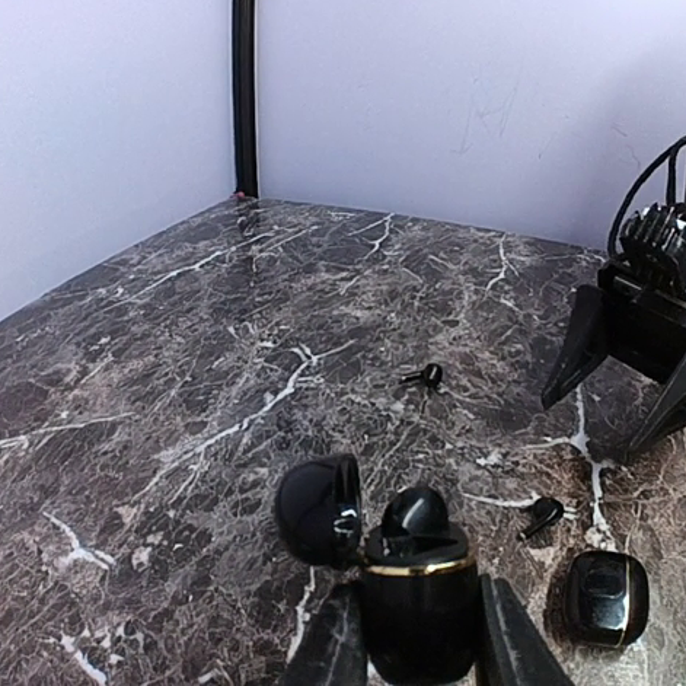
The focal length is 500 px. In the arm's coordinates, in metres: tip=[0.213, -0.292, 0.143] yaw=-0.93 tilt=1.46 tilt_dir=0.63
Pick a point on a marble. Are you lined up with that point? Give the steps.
Marble: pixel (136, 412)
Going straight down, the gripper lands at: (422, 603)
Gap right in the image ≈ -0.202 m
Gap up in the image ≈ 0.204 m
Image right, in the arm's axes = (cos(yaw), sin(yaw)) = (cos(-0.93), sin(-0.93)) = (0.598, -0.802)
Image up, in the arm's axes = (-sin(yaw), cos(yaw)) = (0.802, 0.598)
Move = gap right · image right + gap up · image up = -0.202 · (0.598, -0.802) + 0.204 · (0.802, 0.598) = (0.043, 0.284) m
New position = tip + move = (0.213, -0.292) + (0.043, 0.284) = (0.256, -0.008) m
Length of the move = √(0.043² + 0.284²) = 0.287 m
Lined up (within 0.02 m)? 0.287 ≥ 0.02, so no
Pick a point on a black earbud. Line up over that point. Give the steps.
Black earbud: pixel (546, 510)
Going straight down, the gripper lands at: (422, 603)
Gap right in the image ≈ 0.083 m
Gap up in the image ≈ 0.134 m
Image right, in the arm's axes = (cos(yaw), sin(yaw)) = (cos(-0.93), sin(-0.93)) = (0.598, -0.802)
Image up, in the arm's axes = (-sin(yaw), cos(yaw)) = (0.802, 0.598)
Move = gap right · image right + gap up · image up = 0.083 · (0.598, -0.802) + 0.134 · (0.802, 0.598) = (0.157, 0.014) m
New position = tip + move = (0.213, -0.292) + (0.157, 0.014) = (0.370, -0.278) m
Length of the move = √(0.157² + 0.014²) = 0.158 m
Lined up before the move (within 0.02 m)? 0.158 ≥ 0.02, so no
